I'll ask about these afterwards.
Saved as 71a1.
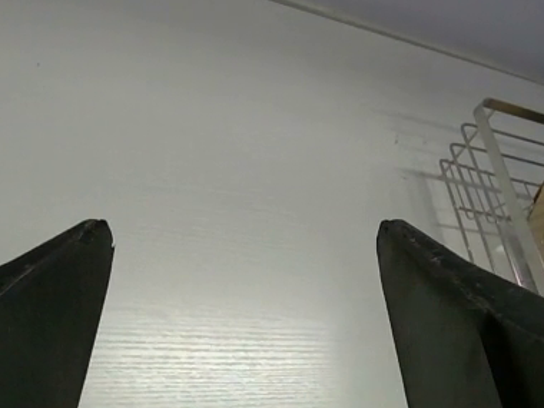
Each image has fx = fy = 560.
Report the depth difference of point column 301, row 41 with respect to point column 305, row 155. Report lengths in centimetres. 10.4 centimeters.
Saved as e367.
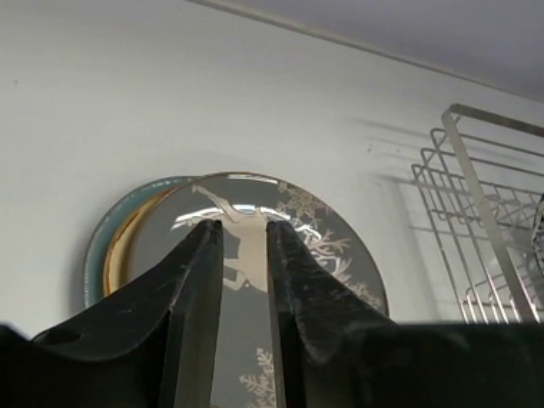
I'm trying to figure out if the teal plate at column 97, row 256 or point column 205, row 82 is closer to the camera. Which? The teal plate at column 97, row 256.
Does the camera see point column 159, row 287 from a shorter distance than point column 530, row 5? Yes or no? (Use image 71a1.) Yes.
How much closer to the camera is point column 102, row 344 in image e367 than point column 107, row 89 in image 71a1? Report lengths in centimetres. 42.8 centimeters.
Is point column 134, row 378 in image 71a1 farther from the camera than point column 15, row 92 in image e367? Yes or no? No.
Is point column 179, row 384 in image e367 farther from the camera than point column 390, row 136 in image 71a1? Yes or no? No.
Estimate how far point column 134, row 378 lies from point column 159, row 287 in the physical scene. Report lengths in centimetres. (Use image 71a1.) 6.9 centimeters.
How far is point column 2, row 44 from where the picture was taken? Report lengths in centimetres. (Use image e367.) 50.3 centimeters.
